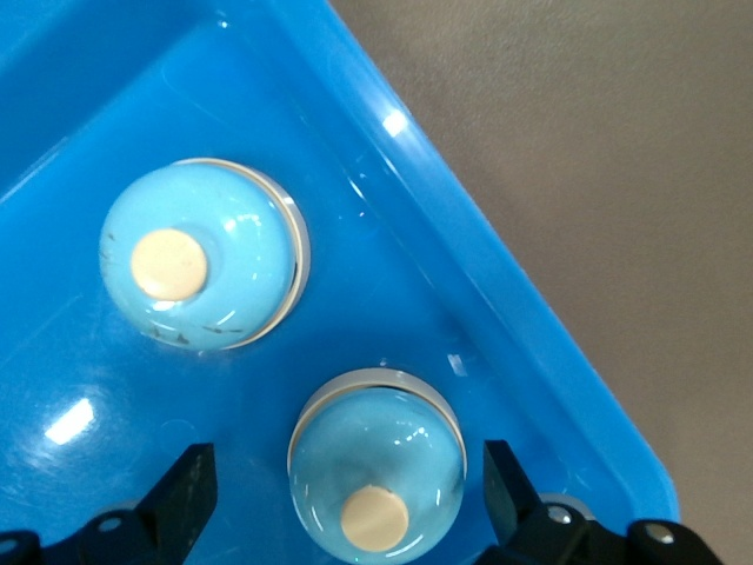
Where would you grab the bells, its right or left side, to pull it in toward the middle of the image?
Right
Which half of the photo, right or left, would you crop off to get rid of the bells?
Left
